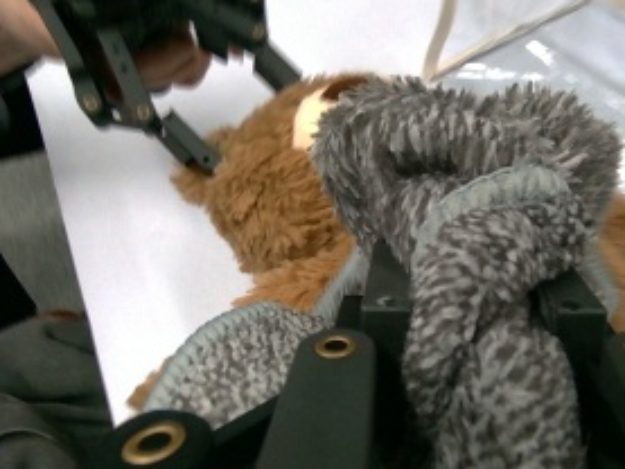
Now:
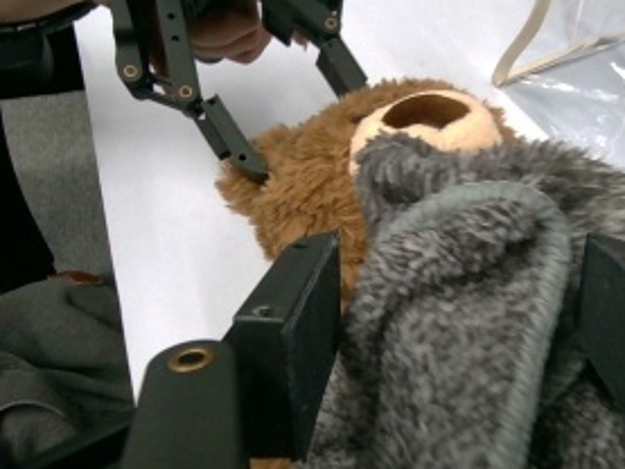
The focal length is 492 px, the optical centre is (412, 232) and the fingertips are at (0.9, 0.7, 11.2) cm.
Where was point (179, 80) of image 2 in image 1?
[135, 103]
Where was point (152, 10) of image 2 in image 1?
[99, 50]
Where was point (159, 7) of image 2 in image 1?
[104, 47]
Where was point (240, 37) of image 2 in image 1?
[182, 62]
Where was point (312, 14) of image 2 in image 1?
[240, 28]
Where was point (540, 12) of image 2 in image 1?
[450, 5]
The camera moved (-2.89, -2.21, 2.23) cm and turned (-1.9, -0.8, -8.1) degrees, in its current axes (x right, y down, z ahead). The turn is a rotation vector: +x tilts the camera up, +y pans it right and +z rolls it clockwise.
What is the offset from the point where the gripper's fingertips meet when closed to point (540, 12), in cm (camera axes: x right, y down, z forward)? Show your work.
Same point in image 1: (450, 5)
Lens distortion: small
Without the rotation = (450, 5) rotated by (1.9, 0.8, 8.1) degrees = (491, -7)
Disparity in x = 491 - 540 = -49 px
Pixels from centre = 491 - 412 = 79 px
Depth = (focal length × move right - pixels from centre × move ahead) / disparity = (492 × (-2.89) - 79 × 2.23) / (-49) = (-1421.88 - 176.17) / (-49) = -1598.05 / (-49) = 32.6 cm
Right of the camera = (x - centre x) × depth / focal length = (540 - 412) × 32.6 / 492 = 8.5 cm
Down from the camera = (y - centre y) × depth / focal length = (12 - 232) × 32.6 / 492 = -14.6 cm
Offset = (right, down, depth) - fingertips = (8.5, -14.6, 32.6) - (0.9, 0.7, 11.2) = (7.6, -15.3, 21.4) cm
If I closed now, would that point be between the fingertips? no
